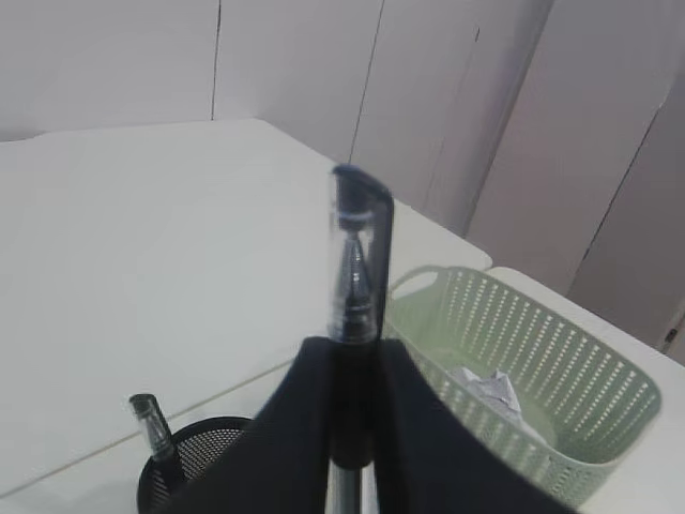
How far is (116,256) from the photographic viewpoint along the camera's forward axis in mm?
571

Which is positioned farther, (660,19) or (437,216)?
(437,216)

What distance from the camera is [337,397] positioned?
11.1cm

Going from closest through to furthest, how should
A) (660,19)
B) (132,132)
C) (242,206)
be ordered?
(242,206), (132,132), (660,19)

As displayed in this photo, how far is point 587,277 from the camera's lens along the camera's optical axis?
158.2 cm

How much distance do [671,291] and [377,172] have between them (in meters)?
0.877

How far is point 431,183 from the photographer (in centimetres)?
150.6

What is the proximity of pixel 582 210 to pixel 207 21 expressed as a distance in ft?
3.774

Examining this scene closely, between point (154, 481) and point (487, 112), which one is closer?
point (154, 481)

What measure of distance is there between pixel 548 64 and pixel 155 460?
4.906 feet

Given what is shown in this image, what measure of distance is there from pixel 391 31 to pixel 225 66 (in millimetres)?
389

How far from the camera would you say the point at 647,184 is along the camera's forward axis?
1418 millimetres

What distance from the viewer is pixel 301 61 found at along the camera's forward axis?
101.4 cm

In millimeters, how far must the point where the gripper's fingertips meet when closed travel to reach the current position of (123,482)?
308

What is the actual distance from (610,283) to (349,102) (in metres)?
0.962

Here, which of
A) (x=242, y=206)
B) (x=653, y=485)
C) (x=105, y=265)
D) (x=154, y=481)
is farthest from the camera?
(x=242, y=206)

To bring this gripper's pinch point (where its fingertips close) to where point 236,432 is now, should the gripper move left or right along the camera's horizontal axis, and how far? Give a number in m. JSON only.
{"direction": "left", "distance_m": 0.064}

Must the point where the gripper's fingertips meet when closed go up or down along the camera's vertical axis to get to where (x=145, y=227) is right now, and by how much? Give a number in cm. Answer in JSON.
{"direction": "up", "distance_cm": 4.6}

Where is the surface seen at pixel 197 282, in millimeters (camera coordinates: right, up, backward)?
(-154, -45, -559)

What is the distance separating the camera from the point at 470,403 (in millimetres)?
369

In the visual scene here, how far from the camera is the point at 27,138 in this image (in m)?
0.777

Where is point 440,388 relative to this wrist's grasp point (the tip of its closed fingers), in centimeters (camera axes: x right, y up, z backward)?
(7.0, -7.7, -26.8)

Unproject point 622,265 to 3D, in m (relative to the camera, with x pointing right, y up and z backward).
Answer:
(0.795, -0.072, -1.508)

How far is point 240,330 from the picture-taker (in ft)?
1.667

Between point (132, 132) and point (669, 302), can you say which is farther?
point (669, 302)

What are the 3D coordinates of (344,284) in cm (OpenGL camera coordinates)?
(0.0, -0.9, -10.6)

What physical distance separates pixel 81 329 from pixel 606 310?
4.923ft
